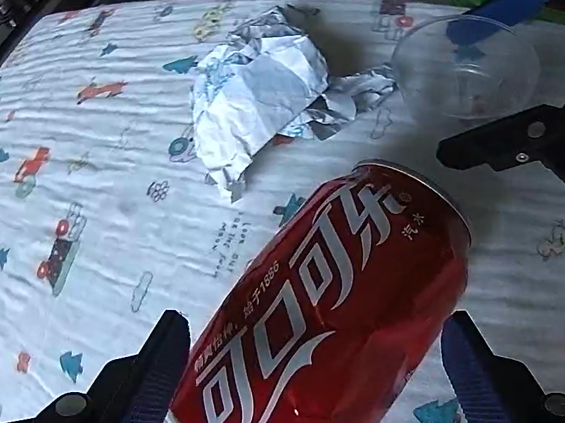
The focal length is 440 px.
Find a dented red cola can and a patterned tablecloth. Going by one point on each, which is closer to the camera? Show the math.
Dented red cola can: pixel (324, 336), depth ≈ 11.3 cm
Patterned tablecloth: pixel (67, 188), depth ≈ 25.6 cm
Depths: 11.3 < 25.6
Closer to the camera: dented red cola can
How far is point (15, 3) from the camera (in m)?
0.508
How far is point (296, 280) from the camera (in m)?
0.126
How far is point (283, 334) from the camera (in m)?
0.116
